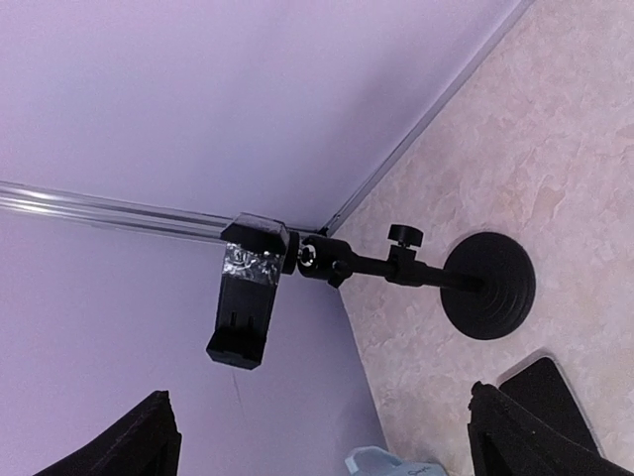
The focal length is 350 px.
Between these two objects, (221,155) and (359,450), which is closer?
(359,450)

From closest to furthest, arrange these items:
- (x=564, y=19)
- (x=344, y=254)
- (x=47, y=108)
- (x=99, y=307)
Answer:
(x=344, y=254)
(x=564, y=19)
(x=47, y=108)
(x=99, y=307)

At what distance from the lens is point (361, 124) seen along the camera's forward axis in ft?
1.517

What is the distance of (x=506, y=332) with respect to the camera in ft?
0.991

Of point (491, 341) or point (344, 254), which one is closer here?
point (344, 254)

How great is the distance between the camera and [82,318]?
362mm

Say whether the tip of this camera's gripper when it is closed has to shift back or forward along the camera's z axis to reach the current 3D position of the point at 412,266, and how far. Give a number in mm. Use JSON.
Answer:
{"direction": "forward", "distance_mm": 164}

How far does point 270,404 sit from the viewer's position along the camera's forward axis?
428mm

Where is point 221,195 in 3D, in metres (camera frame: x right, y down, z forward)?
(-0.146, -0.064, 0.513)

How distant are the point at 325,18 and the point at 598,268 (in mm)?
367

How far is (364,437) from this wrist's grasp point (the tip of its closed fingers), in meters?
0.439

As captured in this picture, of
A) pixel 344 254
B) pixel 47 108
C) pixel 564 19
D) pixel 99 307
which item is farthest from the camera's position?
pixel 99 307

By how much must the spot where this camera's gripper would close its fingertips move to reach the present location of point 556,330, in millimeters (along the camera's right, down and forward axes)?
(220, 35, 171)

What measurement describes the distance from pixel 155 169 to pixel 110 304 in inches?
7.55

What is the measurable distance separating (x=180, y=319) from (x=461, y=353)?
1.163 feet

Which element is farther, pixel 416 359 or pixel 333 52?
pixel 416 359

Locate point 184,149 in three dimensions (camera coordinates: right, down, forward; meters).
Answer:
(-0.174, -0.117, 0.425)

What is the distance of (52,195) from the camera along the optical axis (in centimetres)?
40.5

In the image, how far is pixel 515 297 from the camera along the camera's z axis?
0.967 feet

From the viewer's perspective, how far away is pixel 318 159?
1.633 feet

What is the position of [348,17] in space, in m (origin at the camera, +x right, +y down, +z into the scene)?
(0.033, -0.242, 0.330)

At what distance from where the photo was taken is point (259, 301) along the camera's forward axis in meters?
0.166

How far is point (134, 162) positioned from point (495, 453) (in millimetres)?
480

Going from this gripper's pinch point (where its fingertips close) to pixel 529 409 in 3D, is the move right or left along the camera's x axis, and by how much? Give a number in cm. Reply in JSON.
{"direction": "right", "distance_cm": 19.8}

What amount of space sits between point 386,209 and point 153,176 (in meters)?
0.333

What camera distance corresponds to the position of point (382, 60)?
0.385 metres

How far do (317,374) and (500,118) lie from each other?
422mm
